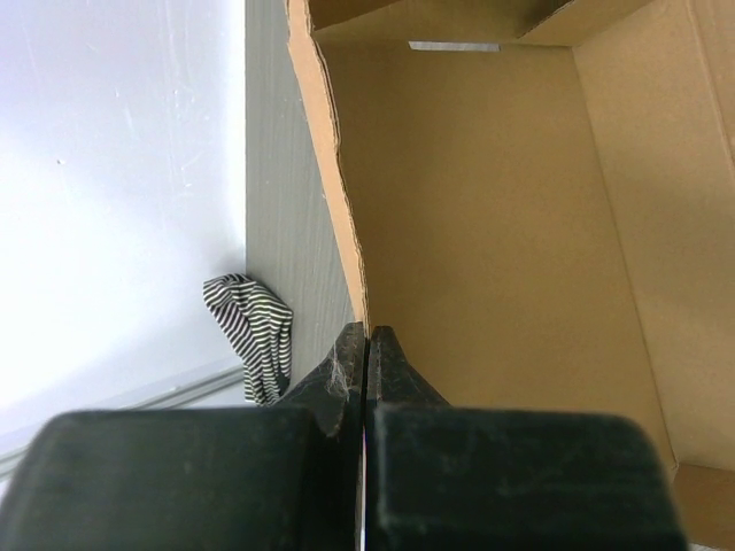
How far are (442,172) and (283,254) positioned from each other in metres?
0.470

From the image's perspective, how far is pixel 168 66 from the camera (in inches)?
22.31

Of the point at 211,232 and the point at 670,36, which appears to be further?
the point at 211,232

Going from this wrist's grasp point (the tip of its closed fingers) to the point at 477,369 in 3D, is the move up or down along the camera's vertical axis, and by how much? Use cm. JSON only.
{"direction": "down", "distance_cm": 2.7}

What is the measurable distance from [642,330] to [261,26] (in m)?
0.519

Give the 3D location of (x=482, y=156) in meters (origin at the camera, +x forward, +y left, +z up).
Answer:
(0.221, -0.056, 0.060)

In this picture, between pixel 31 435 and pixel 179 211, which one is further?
pixel 31 435

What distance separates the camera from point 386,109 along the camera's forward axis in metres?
0.197

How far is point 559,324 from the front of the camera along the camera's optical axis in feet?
0.799

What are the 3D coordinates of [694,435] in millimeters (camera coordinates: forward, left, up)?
(265, -194, -94)

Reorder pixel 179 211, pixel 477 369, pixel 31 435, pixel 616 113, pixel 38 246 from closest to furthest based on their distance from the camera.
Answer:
1. pixel 477 369
2. pixel 616 113
3. pixel 38 246
4. pixel 179 211
5. pixel 31 435

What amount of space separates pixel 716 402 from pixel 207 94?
0.640 meters

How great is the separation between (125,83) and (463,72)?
503 millimetres

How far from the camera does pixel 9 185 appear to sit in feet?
1.752

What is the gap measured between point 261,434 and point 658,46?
272 mm

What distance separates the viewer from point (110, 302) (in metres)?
0.693

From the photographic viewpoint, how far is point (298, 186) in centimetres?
56.8

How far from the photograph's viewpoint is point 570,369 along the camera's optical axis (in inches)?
9.68

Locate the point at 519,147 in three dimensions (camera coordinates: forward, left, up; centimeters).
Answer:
(23.1, -7.8, 6.7)

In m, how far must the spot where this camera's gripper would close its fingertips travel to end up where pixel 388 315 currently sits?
0.045

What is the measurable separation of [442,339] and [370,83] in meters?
0.118

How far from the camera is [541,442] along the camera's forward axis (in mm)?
33

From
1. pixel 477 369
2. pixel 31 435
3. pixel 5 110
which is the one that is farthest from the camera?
pixel 31 435

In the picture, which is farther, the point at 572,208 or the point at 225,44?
the point at 225,44

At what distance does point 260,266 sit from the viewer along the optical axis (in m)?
0.731

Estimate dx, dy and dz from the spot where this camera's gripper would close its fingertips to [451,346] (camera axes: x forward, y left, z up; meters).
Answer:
(0.060, -0.041, -0.015)

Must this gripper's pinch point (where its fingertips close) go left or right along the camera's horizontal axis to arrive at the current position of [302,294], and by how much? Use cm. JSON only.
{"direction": "left", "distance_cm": 9.0}
